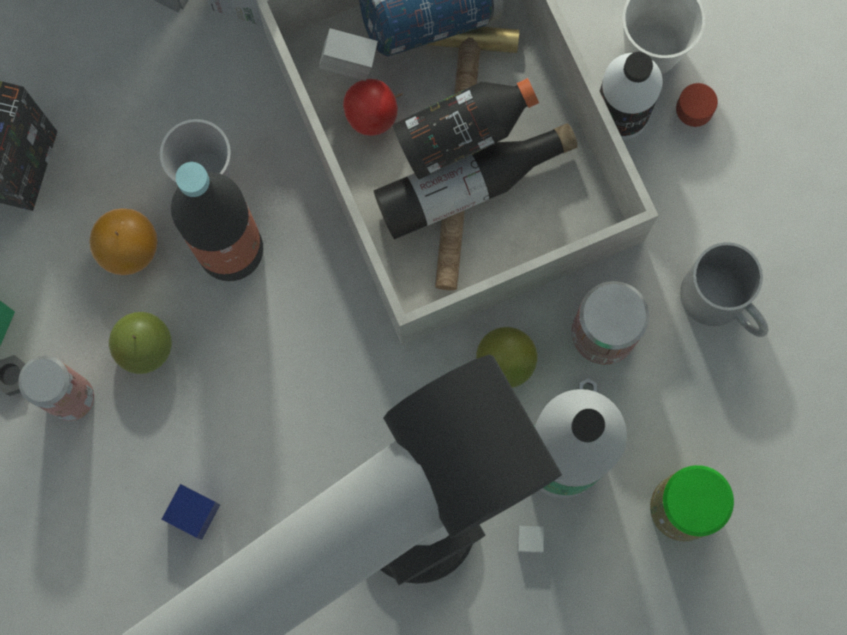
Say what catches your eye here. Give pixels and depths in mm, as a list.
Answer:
- cup (195, 147): 1844 mm
- can (610, 322): 1713 mm

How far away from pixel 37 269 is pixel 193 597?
2.179 ft

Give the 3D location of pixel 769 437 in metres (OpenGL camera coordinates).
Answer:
(0.385, -0.134, -1.800)

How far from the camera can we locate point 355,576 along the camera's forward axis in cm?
125.9

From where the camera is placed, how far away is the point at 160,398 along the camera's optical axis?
181.2 centimetres

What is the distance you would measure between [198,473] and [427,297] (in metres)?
0.322

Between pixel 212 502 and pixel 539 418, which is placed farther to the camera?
pixel 212 502

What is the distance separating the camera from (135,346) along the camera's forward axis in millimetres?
1760

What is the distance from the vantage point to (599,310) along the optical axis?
1.716 metres

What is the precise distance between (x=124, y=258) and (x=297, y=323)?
20.5 centimetres

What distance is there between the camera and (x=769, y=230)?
1.844 m

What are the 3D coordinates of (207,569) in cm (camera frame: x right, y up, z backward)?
(-23.7, -27.7, -177.7)

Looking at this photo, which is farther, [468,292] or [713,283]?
[713,283]

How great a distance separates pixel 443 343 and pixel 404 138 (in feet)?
0.784

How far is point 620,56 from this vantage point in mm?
1758

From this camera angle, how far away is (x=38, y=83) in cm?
188.2

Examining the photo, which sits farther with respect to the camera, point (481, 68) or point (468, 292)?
point (481, 68)

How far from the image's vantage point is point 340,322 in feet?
5.994
